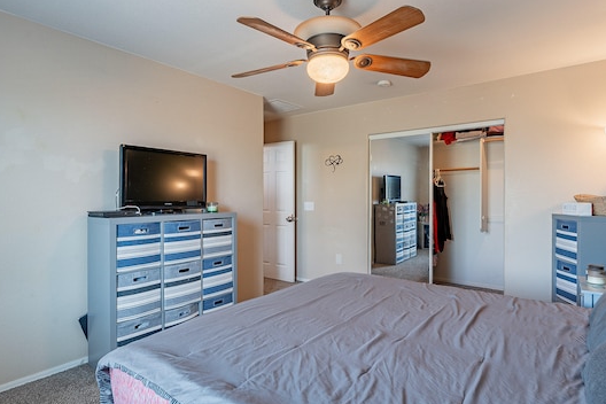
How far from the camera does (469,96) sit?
3678mm

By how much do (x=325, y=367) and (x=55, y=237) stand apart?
2286mm

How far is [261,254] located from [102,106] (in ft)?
7.57

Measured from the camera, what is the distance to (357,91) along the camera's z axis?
12.7ft

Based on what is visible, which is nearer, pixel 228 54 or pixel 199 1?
pixel 199 1

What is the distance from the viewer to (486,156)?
4.38 metres

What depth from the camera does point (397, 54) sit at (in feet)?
9.36

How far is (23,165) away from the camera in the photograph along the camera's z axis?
2.26 meters

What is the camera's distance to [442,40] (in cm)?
262

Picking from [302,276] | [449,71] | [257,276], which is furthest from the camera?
[302,276]

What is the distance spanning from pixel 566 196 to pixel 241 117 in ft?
11.1

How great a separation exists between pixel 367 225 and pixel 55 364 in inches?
135

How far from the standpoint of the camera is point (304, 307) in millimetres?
1758

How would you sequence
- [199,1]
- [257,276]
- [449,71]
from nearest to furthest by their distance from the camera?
[199,1], [449,71], [257,276]

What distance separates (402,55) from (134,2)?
2.08m

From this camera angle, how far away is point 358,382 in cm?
105

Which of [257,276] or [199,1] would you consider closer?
[199,1]

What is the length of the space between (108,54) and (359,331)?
2819 mm

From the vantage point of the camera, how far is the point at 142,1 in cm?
207

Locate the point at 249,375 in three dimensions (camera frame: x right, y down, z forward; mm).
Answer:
(-172, 557, 1085)

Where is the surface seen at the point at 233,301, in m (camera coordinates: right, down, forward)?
(-0.64, 0.91, 3.09)

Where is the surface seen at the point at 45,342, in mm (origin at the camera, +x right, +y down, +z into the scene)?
(-1834, 999, 2385)
